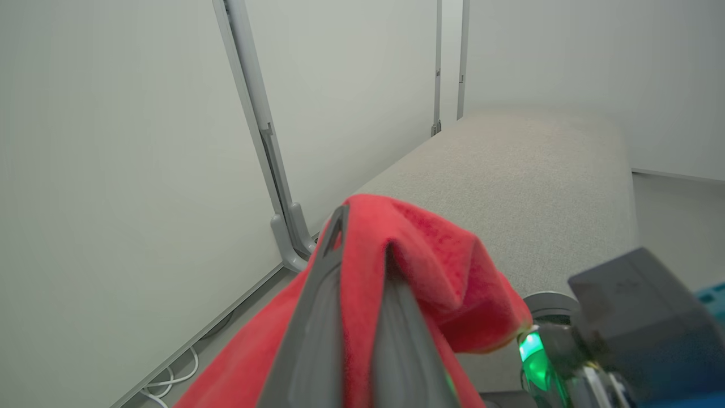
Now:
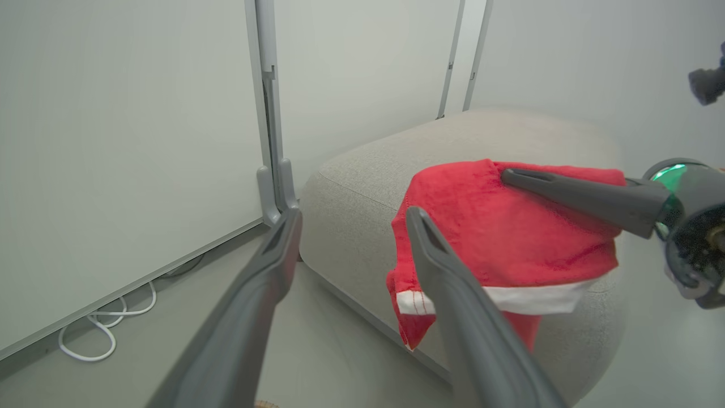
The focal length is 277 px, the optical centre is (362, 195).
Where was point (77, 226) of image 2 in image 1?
[117, 316]
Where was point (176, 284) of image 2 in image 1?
[213, 343]
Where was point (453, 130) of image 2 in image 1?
[452, 152]
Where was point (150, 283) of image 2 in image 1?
[191, 348]
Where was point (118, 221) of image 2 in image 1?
[152, 302]
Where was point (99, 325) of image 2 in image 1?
[152, 396]
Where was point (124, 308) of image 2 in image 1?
[171, 376]
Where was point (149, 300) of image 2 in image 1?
[192, 363]
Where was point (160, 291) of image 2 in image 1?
[200, 353]
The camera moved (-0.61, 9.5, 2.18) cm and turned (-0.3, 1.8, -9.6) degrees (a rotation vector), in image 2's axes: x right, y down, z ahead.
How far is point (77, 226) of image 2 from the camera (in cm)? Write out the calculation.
Match in image 1: (117, 316)
Lens distortion: too large to triangulate
Estimated depth ≈ 49.6 cm
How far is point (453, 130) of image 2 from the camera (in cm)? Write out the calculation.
Match in image 1: (452, 152)
Lens distortion: small
With the camera's turn undone = (452, 152) rotated by (0.3, -1.8, 9.6) degrees = (449, 166)
Parallax in y = 166 - 130 = 36 px
Pixels from centre = 166 - 195 = -29 px
Depth = (focal length × move down - pixels from centre × move ahead) / parallax = (277 × 9.5 - (-29) × 2.18) / 36 = (2631.5 - (-63.22)) / 36 = 2694.72 / 36 = 74.9 cm
